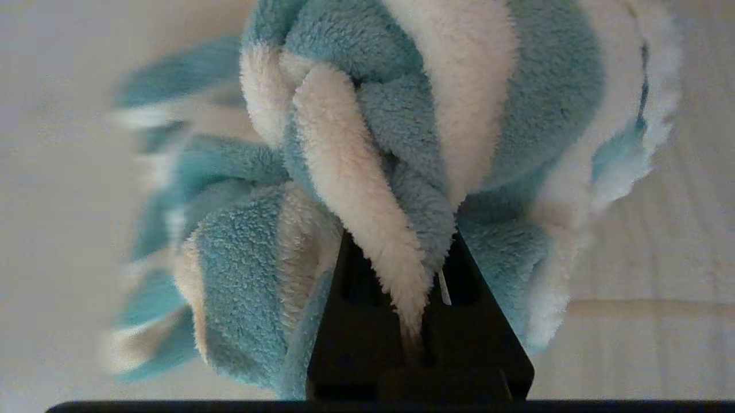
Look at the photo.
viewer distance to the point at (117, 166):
23.1 centimeters
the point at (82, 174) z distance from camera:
23.8 centimeters
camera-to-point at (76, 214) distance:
23.7 centimeters
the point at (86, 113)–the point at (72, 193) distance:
5.3 centimeters
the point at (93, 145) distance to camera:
23.7 centimeters
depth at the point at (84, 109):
24.0 centimeters
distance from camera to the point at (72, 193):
23.8 centimeters
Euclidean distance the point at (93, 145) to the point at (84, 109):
2.7 centimeters
